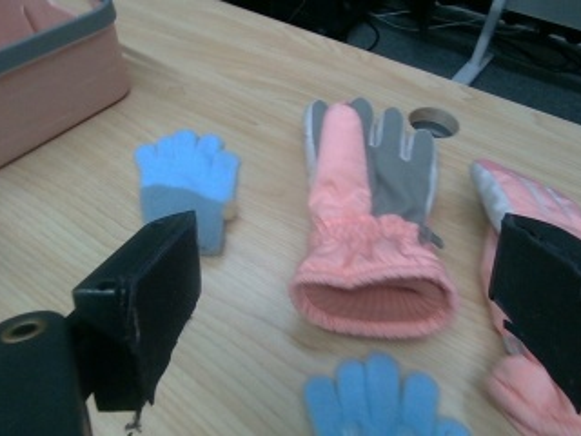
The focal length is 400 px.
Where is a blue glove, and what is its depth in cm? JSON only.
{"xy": [358, 406], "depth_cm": 21.5}
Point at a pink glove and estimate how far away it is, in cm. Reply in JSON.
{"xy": [534, 404], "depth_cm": 19.5}
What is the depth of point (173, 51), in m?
0.458
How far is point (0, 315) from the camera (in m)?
0.248
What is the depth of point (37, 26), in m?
0.440
